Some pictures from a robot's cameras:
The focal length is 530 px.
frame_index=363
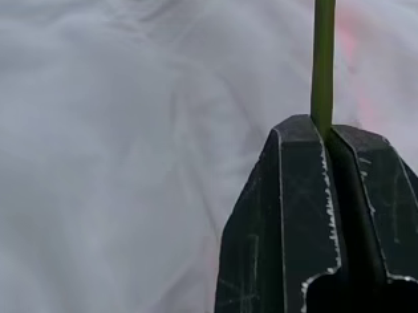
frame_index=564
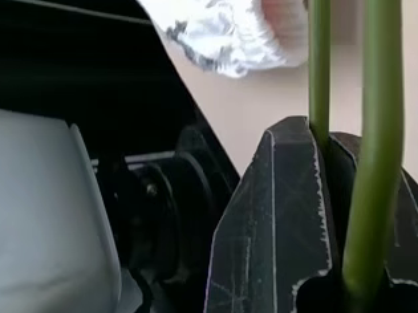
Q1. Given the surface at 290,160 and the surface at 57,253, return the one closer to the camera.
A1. The surface at 290,160 is nearer the lens.

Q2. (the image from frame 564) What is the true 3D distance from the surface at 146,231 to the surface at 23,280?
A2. Approximately 8.1 centimeters.

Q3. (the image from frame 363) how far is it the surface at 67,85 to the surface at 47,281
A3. 9.5 centimeters

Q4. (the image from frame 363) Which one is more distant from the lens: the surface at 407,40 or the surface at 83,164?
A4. The surface at 407,40 is farther.

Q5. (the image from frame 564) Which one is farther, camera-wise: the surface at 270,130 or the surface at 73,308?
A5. The surface at 73,308 is the farther one.

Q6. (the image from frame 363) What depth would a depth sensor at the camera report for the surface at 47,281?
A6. The depth is 20.5 centimeters.

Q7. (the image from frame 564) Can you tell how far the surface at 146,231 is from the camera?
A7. That's 35.5 centimeters.

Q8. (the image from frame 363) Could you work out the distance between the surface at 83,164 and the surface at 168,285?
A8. It comes to 6.4 centimeters.

